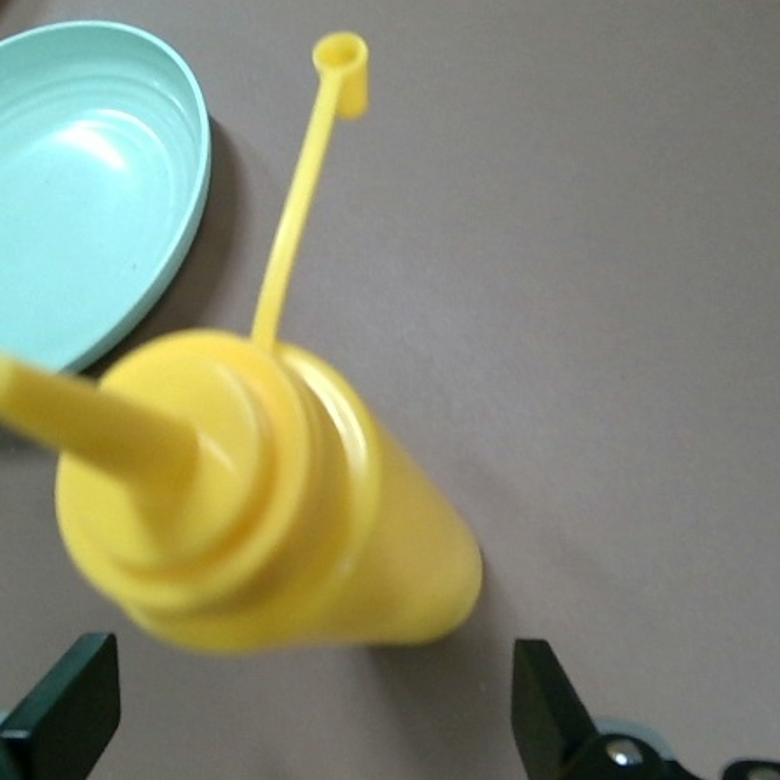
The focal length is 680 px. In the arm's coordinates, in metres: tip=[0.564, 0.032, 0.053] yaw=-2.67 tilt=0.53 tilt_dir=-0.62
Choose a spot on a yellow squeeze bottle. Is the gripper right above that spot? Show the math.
Yellow squeeze bottle: pixel (241, 502)
Where the gripper would land: (379, 653)
Error right in the image ≈ 0.021 m (measured in the arm's xy plane; from this camera angle, the point appears left of the landing spot)
Error up in the image ≈ 0.016 m
Image right, in the arm's axes = (cos(yaw), sin(yaw)) = (cos(-2.67), sin(-2.67)) = (-0.891, -0.454)
Image up, in the arm's axes = (-sin(yaw), cos(yaw)) = (0.454, -0.891)
Move = error right · image right + error up · image up = 0.021 · (-0.891, -0.454) + 0.016 · (0.454, -0.891) = (-0.011, -0.024) m
Goal = tip + move = (0.564, 0.032) + (-0.011, -0.024) = (0.553, 0.008) m
Distance to move = √((-0.011)² + (-0.024)²) = 0.026 m
Lined up (within 0.02 m)? 0.026 ≥ 0.02, so no
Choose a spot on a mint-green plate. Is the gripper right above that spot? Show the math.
Mint-green plate: pixel (20, 215)
Where the gripper would land: (379, 653)
Error right in the image ≈ -0.172 m
Error up in the image ≈ 0.201 m
Image right, in the arm's axes = (cos(yaw), sin(yaw)) = (cos(-2.67), sin(-2.67)) = (-0.891, -0.454)
Image up, in the arm's axes = (-sin(yaw), cos(yaw)) = (0.454, -0.891)
Move = error right · image right + error up · image up = -0.172 · (-0.891, -0.454) + 0.201 · (0.454, -0.891) = (0.245, -0.101) m
Goal = tip + move = (0.564, 0.032) + (0.245, -0.101) = (0.809, -0.069) m
Distance to move = √(0.245² + (-0.101)²) = 0.265 m
Lined up (within 0.02 m)? 0.265 ≥ 0.02, so no
